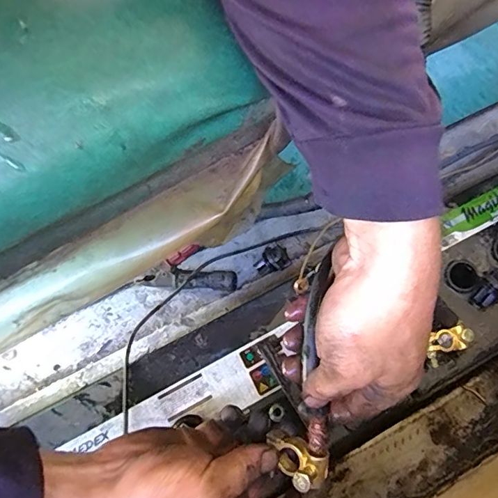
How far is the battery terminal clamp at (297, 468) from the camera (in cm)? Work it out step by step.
Edges: (266, 439), (327, 477)
Physical size ≈ 4.9 cm
Apparent size = sqrt((327 - 266)^2 + (477 - 439)^2) = 72 px
Focal length ≈ 450 px
Depth = focal length * physical size / apparent size = 450 * 4.9 / 72 = 30.6 cm
